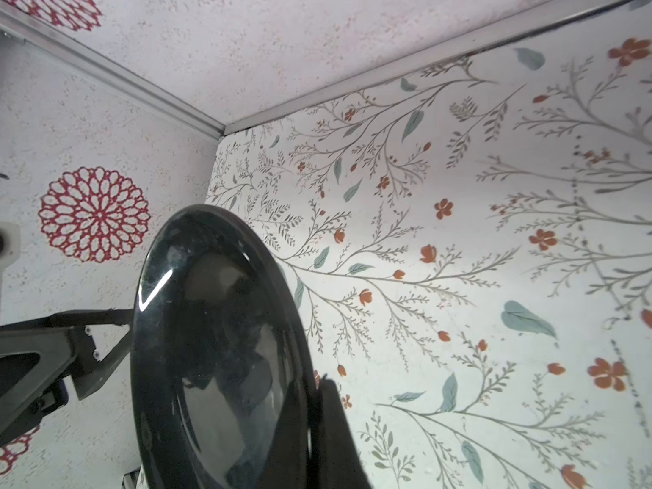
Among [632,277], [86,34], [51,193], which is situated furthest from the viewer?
[51,193]

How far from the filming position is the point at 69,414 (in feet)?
1.730

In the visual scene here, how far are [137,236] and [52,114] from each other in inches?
9.33

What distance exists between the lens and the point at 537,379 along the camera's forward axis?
0.196 m

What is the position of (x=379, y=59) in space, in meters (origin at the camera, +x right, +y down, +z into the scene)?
(0.067, -0.220, 0.357)

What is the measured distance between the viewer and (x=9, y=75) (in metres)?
0.415

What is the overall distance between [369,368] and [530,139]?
22.5 cm

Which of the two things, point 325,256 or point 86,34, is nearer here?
point 325,256

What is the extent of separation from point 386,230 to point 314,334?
0.138 m

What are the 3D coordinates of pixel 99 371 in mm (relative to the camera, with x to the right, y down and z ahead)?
(-177, 93, 217)

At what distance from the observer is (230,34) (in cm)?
37.0

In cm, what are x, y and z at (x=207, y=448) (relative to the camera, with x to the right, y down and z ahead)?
(-5.9, 9.5, 14.1)

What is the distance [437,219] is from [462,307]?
0.073 metres

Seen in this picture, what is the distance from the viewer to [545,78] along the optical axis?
0.730 feet

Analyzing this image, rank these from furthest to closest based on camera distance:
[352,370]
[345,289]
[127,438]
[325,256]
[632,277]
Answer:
[127,438], [325,256], [345,289], [352,370], [632,277]

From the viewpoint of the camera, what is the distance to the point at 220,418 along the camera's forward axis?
13.8cm

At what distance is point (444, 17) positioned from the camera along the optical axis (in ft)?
0.941

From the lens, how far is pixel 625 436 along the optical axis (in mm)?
168

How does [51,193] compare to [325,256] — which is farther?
[51,193]

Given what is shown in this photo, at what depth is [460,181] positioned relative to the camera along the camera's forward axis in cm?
25.1

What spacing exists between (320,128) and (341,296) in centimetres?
21.8

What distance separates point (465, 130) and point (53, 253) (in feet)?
2.145

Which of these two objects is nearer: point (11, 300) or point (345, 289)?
point (345, 289)
